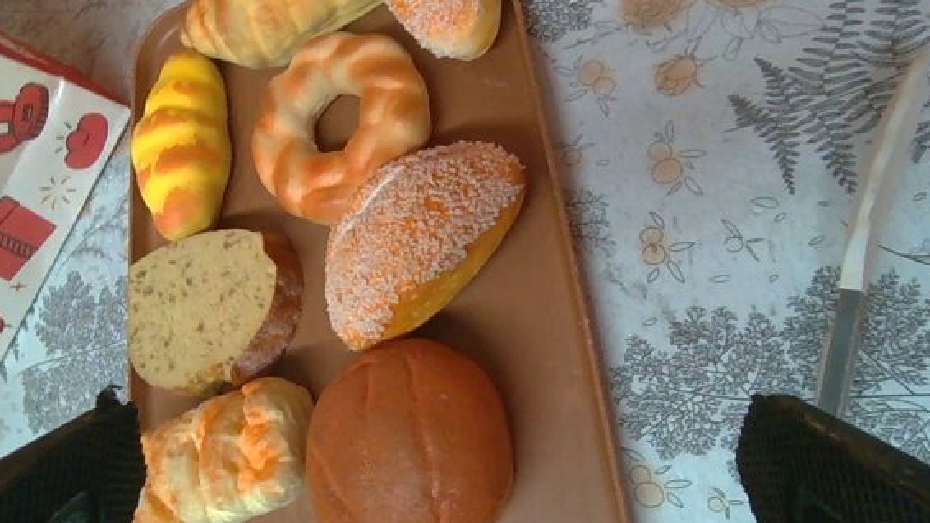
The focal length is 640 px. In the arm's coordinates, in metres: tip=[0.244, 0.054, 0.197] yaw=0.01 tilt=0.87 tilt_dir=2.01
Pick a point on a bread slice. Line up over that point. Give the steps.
Bread slice: at (206, 308)
Going straight down, the gripper lands at: (647, 417)
Offset right in the image ~ -0.215 m
Offset up in the image ~ 0.057 m
Image right, in the arm's axes = (cos(yaw), sin(yaw)) = (cos(0.01), sin(0.01)) = (1.000, 0.010)
Image up, in the arm's axes = (-sin(yaw), cos(yaw)) = (-0.010, 1.000)
Move = offset right * image right + offset up * image up = -0.215 * (1.000, 0.010) + 0.057 * (-0.010, 1.000) = (-0.216, 0.055) m
Goal = tip + move = (0.244, 0.054) + (-0.216, 0.055) = (0.028, 0.109) m
Distance to move = sqrt((-0.216)**2 + 0.055**2) = 0.223 m
Lined up to begin with (within 0.02 m)? 0.223 >= 0.02, so no
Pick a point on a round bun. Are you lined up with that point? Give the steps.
Round bun: at (409, 451)
Going straight down, the gripper lands at: (647, 417)
Offset right in the image ~ -0.080 m
Offset up in the image ~ -0.011 m
Image right, in the arm's axes = (cos(yaw), sin(yaw)) = (cos(0.01), sin(0.01)) = (1.000, 0.010)
Image up, in the arm's axes = (-sin(yaw), cos(yaw)) = (-0.010, 1.000)
Move = offset right * image right + offset up * image up = -0.080 * (1.000, 0.010) + (-0.011) * (-0.010, 1.000) = (-0.080, -0.012) m
Goal = tip + move = (0.244, 0.054) + (-0.080, -0.012) = (0.164, 0.042) m
Distance to move = sqrt((-0.080)**2 + (-0.012)**2) = 0.081 m
Lined up (within 0.02 m)? 0.081 >= 0.02, so no
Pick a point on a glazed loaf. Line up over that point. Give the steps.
Glazed loaf: at (224, 462)
Going straight down, the gripper lands at: (647, 417)
Offset right in the image ~ -0.176 m
Offset up in the image ~ -0.018 m
Image right, in the arm's axes = (cos(yaw), sin(yaw)) = (cos(0.01), sin(0.01)) = (1.000, 0.010)
Image up, in the arm's axes = (-sin(yaw), cos(yaw)) = (-0.010, 1.000)
Move = offset right * image right + offset up * image up = -0.176 * (1.000, 0.010) + (-0.018) * (-0.010, 1.000) = (-0.176, -0.020) m
Goal = tip + move = (0.244, 0.054) + (-0.176, -0.020) = (0.068, 0.034) m
Distance to move = sqrt((-0.176)**2 + (-0.020)**2) = 0.177 m
Lined up to begin with (within 0.02 m)? 0.177 >= 0.02, so no
